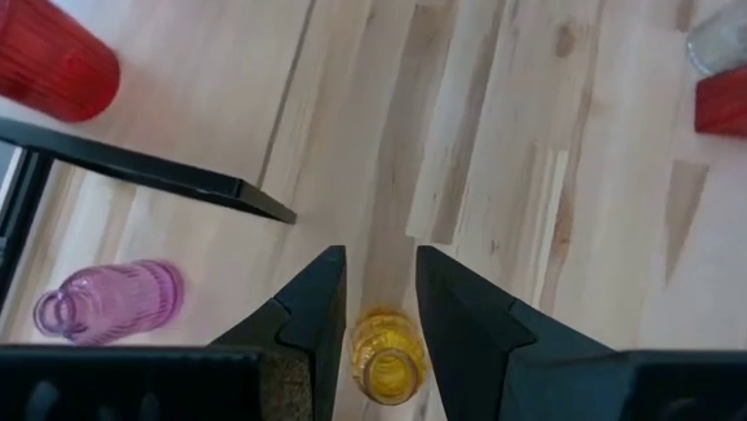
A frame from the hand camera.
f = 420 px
If the yellow vase @ (387, 345) started tipping sideways toward the red vase @ (12, 45), which side of the yellow vase @ (387, 345), left or right as the camera sees it, would need a brace? left
If paint floods the photo upward from the bottom, does the red vase @ (12, 45) stay clear of it longer than the yellow vase @ (387, 345)? yes
Assuming identical actual sizes, which would cover fewer pixels: the purple vase @ (115, 300) or the red vase @ (12, 45)? the purple vase
To tap the red vase @ (12, 45) on the edge nearest to the gripper, which edge should the gripper aim for, left or right as seen by the camera? right
Would a person facing the camera see the purple vase @ (115, 300) to the right of the yellow vase @ (387, 345)? yes
Would a camera move just long enough to touch the purple vase @ (115, 300) be too short to touch the red vase @ (12, 45)? no
